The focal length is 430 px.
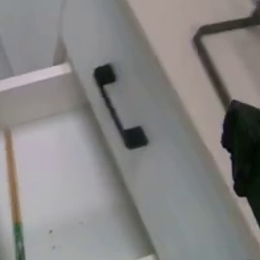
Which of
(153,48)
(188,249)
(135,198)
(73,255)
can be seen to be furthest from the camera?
(73,255)

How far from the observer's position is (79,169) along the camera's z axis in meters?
0.710

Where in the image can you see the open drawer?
(71, 184)

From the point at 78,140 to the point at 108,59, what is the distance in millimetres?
261

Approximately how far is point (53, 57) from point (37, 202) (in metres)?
0.242

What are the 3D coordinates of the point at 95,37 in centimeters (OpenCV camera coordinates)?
(-4.2, -10.9, 51.0)

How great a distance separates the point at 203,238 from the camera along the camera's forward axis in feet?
1.348

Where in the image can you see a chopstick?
(13, 197)

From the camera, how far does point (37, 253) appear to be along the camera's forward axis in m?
0.644

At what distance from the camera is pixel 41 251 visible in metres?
0.647

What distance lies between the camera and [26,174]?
687 mm

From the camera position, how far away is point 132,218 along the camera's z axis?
697 mm

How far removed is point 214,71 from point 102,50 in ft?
0.637

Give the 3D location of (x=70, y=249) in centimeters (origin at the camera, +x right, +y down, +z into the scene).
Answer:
(-9.3, 18.4, 65.7)

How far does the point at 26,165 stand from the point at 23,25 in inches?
13.25

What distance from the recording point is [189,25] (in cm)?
35.7

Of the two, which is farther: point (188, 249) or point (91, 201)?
point (91, 201)

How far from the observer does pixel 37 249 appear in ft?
2.122

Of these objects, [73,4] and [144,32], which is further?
[73,4]
